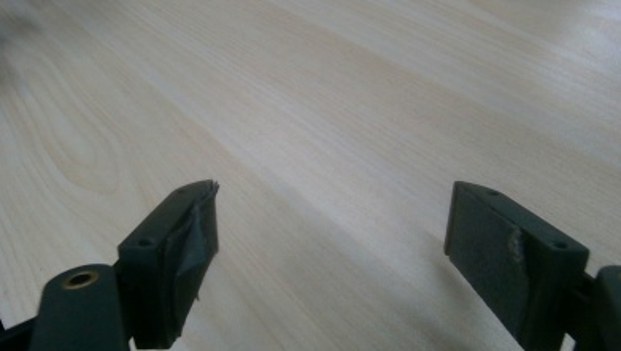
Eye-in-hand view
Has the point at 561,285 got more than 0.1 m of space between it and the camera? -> no
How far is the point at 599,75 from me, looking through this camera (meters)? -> 0.140
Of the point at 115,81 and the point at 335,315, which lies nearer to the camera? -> point at 335,315
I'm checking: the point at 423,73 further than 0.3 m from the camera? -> no
